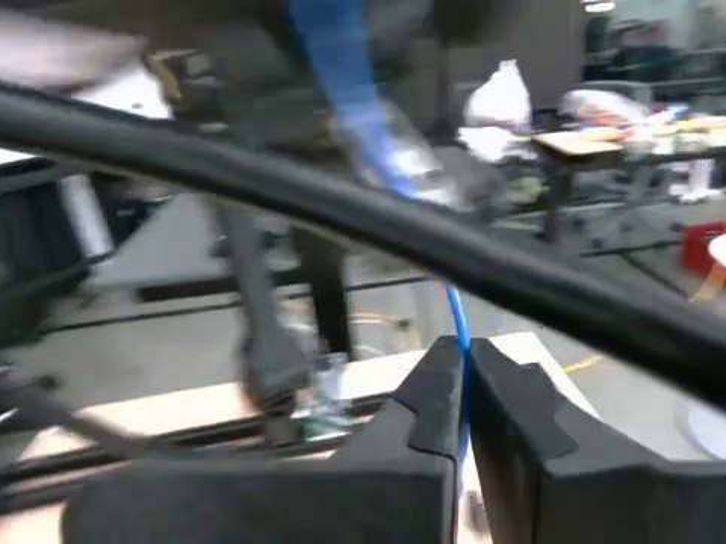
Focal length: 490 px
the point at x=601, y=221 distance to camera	3.359 meters
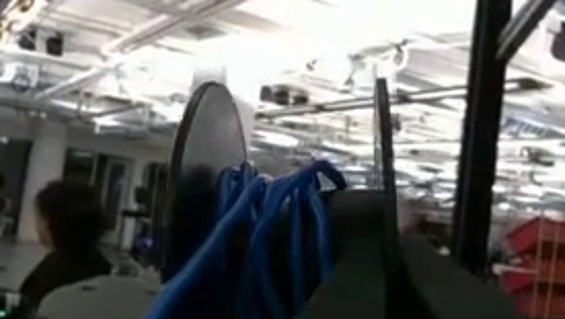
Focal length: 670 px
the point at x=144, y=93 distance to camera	5.449 meters
